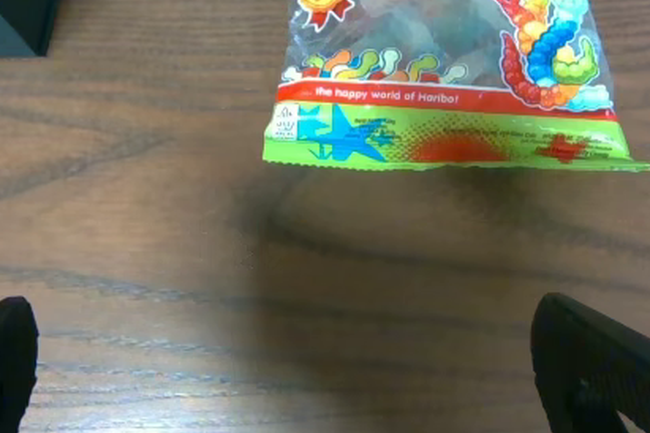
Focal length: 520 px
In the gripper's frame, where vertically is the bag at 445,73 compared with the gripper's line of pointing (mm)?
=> 16 mm up
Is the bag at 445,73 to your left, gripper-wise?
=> nope
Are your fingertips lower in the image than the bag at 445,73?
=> yep
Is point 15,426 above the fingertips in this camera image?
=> nope
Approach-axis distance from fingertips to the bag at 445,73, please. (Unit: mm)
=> 118 mm
